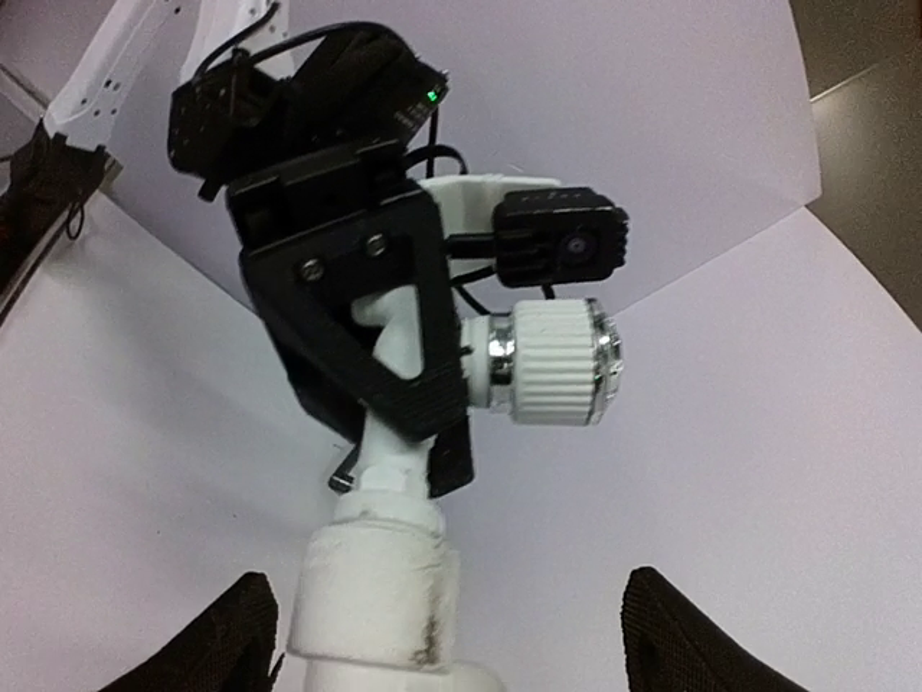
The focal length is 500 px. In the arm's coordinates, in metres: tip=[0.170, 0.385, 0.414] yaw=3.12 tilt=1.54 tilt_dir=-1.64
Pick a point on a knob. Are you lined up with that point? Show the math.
Knob: pixel (555, 362)
Spot straight below the gripper: (449, 599)
Error right in the picture ≈ -0.004 m
Error up in the picture ≈ 0.055 m
Picture right, in the arm's axes = (cos(yaw), sin(yaw)) = (cos(3.12), sin(3.12)) = (-1.000, 0.022)
Picture up, in the arm's axes = (-sin(yaw), cos(yaw)) = (-0.022, -1.000)
Move = error right × picture right + error up × picture up = -0.004 × (-1.000, 0.022) + 0.055 × (-0.022, -1.000) = (0.003, -0.055) m
Target = tip + move = (0.170, 0.385) + (0.003, -0.055) = (0.173, 0.330) m
Length of the move = √(0.003² + (-0.055)²) = 0.055 m
Lined up (within 0.02 m)? 0.055 ≥ 0.02, so no
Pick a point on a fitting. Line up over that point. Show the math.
Fitting: pixel (372, 591)
Spot straight below the gripper: (449, 599)
Error right in the picture ≈ -0.015 m
Error up in the picture ≈ -0.003 m
Picture right, in the arm's axes = (cos(yaw), sin(yaw)) = (cos(3.12), sin(3.12)) = (-1.000, 0.022)
Picture up, in the arm's axes = (-sin(yaw), cos(yaw)) = (-0.022, -1.000)
Move = error right × picture right + error up × picture up = -0.015 × (-1.000, 0.022) + (-0.003) × (-0.022, -1.000) = (0.015, 0.003) m
Target = tip + move = (0.170, 0.385) + (0.015, 0.003) = (0.185, 0.388) m
Length of the move = √(0.015² + 0.003²) = 0.015 m
Lined up before the move (within 0.02 m)? 0.015 < 0.02, so yes
